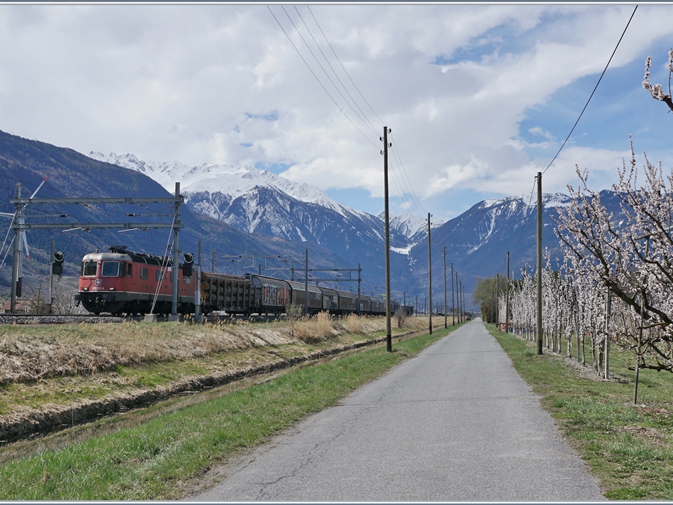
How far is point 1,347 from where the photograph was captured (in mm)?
16484

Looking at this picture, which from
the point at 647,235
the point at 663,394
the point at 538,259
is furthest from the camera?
the point at 538,259

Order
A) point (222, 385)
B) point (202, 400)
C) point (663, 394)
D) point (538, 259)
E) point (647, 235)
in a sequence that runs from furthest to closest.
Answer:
point (538, 259) → point (222, 385) → point (202, 400) → point (663, 394) → point (647, 235)

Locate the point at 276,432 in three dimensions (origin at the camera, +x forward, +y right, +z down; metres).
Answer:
(10.13, -0.98, 2.96)

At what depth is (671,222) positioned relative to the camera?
366 inches

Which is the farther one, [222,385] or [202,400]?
[222,385]

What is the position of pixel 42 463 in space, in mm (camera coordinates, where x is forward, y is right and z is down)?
(8466, -4060, 2907)

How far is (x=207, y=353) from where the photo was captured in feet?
84.5

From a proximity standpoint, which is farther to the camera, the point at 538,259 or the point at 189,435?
the point at 538,259

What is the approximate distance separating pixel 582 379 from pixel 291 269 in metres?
54.1

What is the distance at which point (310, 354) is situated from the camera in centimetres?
3267

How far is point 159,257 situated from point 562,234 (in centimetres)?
2940

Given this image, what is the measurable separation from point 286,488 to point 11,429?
985 cm

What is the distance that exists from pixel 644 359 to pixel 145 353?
1634cm

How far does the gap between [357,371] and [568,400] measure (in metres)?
8.80

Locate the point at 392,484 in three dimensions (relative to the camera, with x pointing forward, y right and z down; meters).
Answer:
(6.50, 0.59, 2.44)

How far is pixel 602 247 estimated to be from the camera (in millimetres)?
10957

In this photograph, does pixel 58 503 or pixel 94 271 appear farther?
pixel 94 271

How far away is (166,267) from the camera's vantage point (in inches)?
1454

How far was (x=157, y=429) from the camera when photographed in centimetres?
1087

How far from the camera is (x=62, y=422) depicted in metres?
15.1

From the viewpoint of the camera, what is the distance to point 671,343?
33.1 ft

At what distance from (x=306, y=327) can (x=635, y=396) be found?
86.8 ft
